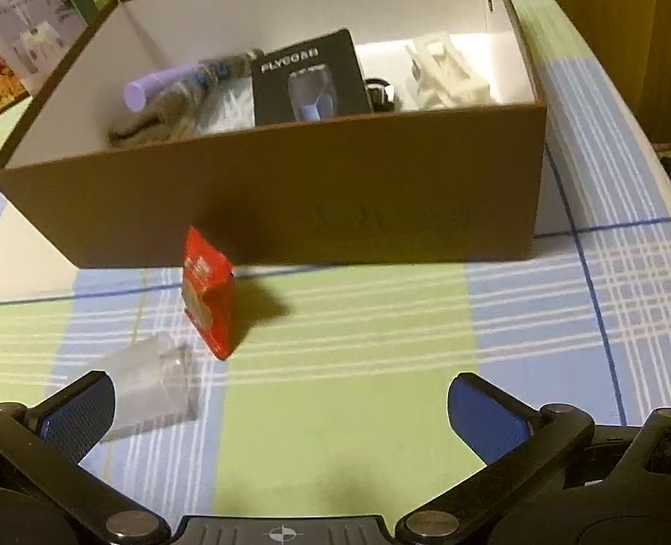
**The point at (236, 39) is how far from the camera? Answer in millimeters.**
approximately 450 millimeters

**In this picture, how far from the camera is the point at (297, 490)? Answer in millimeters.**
approximately 253 millimeters

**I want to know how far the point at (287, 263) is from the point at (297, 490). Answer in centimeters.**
approximately 15 centimeters

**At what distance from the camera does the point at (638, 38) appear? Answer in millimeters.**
approximately 651 millimeters

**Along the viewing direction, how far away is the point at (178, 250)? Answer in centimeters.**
approximately 33 centimeters

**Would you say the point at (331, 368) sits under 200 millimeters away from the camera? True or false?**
false

